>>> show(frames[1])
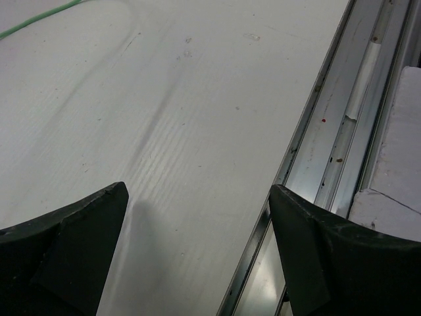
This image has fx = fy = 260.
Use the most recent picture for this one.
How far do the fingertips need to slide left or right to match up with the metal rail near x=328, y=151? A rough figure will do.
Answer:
Roughly 8 centimetres right for the metal rail near x=328, y=151.
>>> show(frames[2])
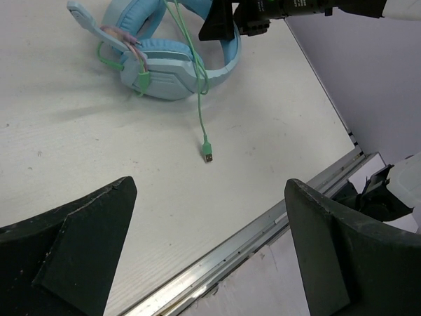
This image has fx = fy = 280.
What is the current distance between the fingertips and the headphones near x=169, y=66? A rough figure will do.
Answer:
I'd put it at 25 centimetres.
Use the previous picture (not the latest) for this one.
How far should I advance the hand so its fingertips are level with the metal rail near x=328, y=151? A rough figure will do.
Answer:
Estimated 2 centimetres.
